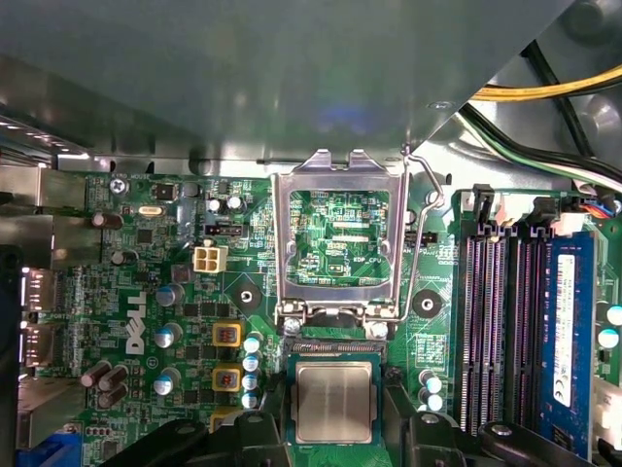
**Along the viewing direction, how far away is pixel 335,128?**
About 117 millimetres

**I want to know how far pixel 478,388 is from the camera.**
About 154 millimetres

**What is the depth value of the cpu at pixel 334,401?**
About 151 millimetres

